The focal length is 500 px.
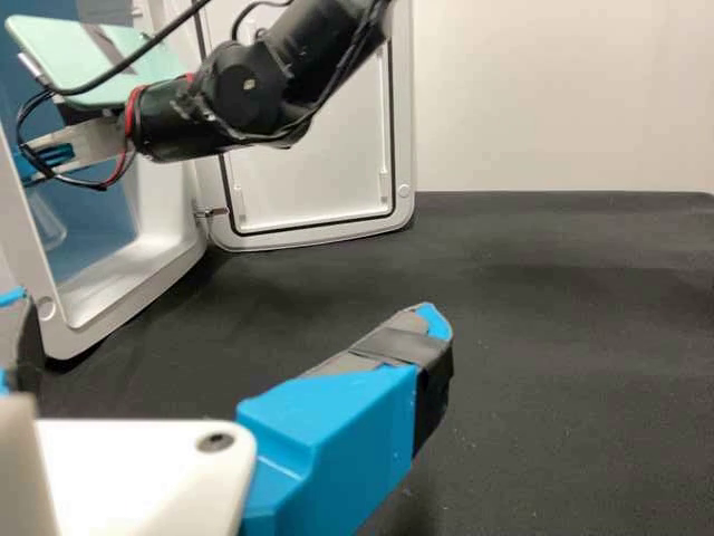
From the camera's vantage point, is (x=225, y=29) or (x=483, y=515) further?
(x=225, y=29)

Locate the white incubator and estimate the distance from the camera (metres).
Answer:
(99, 302), 0.468 metres

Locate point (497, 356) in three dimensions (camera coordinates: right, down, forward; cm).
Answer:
(11.1, 6.8, 39.1)

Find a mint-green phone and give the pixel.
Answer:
(79,57)

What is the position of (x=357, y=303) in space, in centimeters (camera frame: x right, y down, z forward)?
(0.3, 3.3, 48.7)

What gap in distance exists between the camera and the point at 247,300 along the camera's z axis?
50.9cm

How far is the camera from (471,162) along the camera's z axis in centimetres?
77.4

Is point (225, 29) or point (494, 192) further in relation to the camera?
point (494, 192)

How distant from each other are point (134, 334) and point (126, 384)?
0.268 ft

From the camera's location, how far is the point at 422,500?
10.77 inches

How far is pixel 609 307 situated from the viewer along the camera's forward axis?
44.8 centimetres

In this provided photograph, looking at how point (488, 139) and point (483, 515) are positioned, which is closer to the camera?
point (483, 515)

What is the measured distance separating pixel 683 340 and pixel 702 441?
119 millimetres

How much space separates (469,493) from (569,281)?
0.290 meters

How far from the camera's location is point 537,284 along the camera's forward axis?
49.7 cm

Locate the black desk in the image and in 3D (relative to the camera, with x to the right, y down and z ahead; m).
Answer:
(558, 334), at (0.168, 0.053, 0.414)

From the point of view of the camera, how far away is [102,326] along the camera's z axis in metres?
0.451

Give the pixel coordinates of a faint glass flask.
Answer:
(39, 225)

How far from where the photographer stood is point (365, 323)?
451 millimetres

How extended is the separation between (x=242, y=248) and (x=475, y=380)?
0.365 metres

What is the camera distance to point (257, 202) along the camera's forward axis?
2.034 feet
